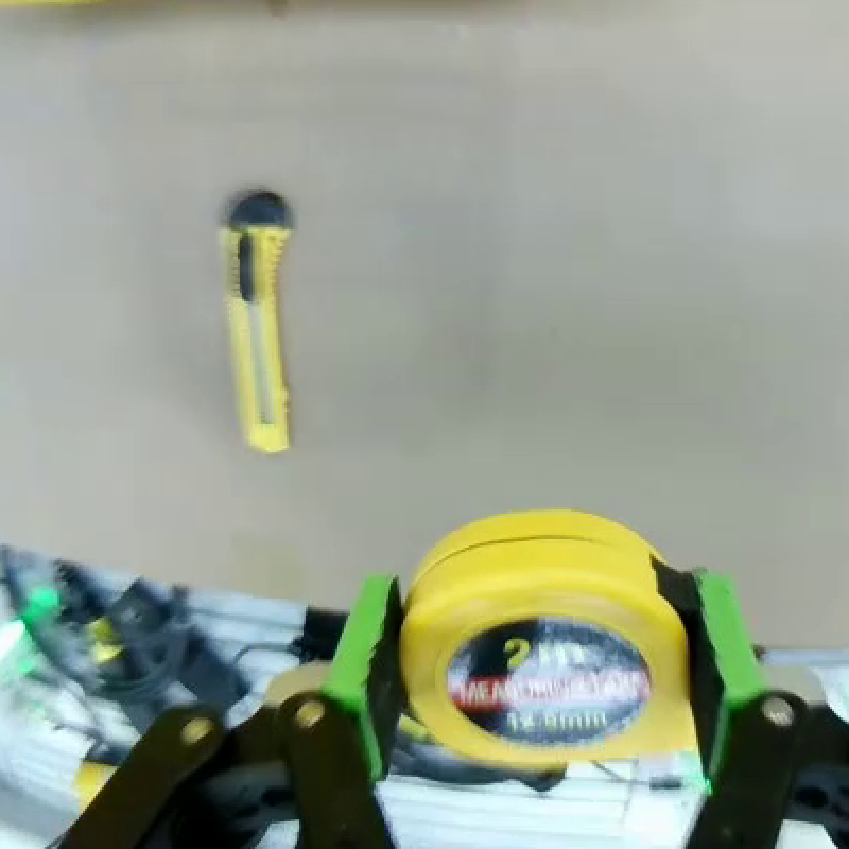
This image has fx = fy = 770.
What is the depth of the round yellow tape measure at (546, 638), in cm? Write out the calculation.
Physical span ≈ 4.7 cm
Opposite edges: (402, 650), (682, 627)
Span in pixels = √((682 - 402)² + (650 - 627)²) = 281 px
Distance from the camera = focal length × physical span / span in pixels = 770 × 4.7 / 281 = 12.9 cm
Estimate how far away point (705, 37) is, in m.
0.356
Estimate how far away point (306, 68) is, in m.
0.368
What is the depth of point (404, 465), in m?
0.430
